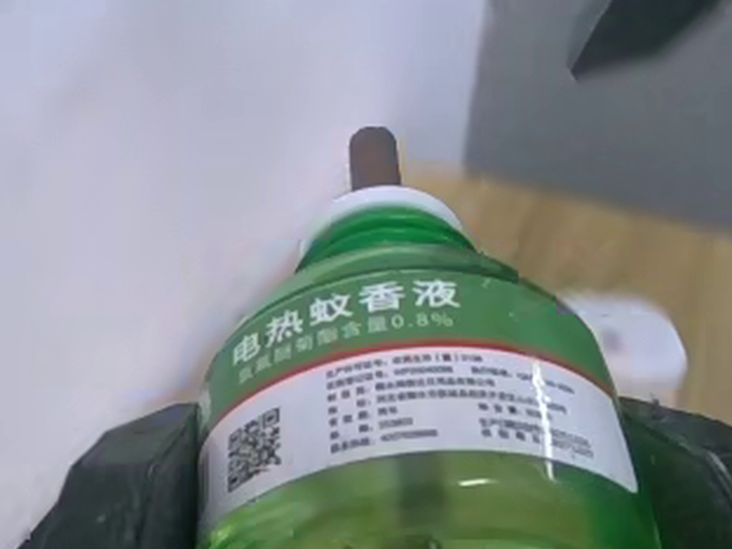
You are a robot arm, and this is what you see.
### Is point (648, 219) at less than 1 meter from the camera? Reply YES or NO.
YES

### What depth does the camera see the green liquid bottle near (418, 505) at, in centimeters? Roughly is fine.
The green liquid bottle near (418, 505) sits about 7 centimeters away.

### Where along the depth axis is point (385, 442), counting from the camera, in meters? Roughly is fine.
0.07 meters from the camera.

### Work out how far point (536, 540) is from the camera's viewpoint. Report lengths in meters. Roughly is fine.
Looks like 0.07 meters.

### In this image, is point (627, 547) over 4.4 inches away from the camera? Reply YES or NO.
NO

